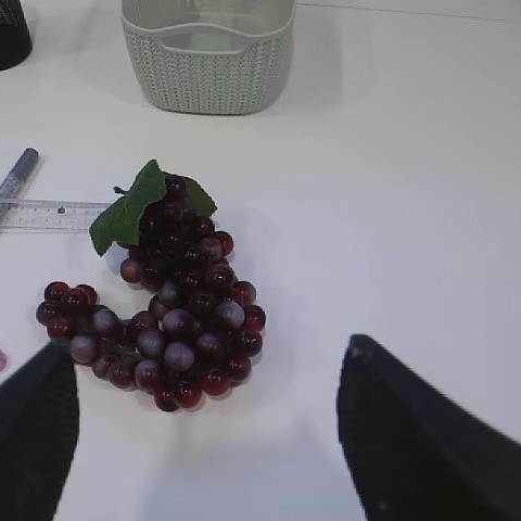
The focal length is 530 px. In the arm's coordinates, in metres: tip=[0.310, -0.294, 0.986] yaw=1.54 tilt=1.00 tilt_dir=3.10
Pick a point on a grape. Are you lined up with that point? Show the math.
Grape: pixel (176, 300)
Spot straight below the gripper: (192, 494)
Offset right in the picture ≈ -0.011 m
Offset up in the picture ≈ 0.112 m
Picture right, in the arm's axes = (cos(yaw), sin(yaw)) = (cos(1.54), sin(1.54)) = (0.031, 1.000)
Picture up, in the arm's axes = (-sin(yaw), cos(yaw)) = (-1.000, 0.031)
Move = offset right × picture right + offset up × picture up = -0.011 × (0.031, 1.000) + 0.112 × (-1.000, 0.031) = (-0.112, -0.008) m
Target = tip + move = (0.310, -0.294) + (-0.112, -0.008) = (0.198, -0.302) m
Distance to move = √((-0.112)² + (-0.008)²) = 0.112 m
Lined up (within 0.02 m)? 0.112 ≥ 0.02, so no
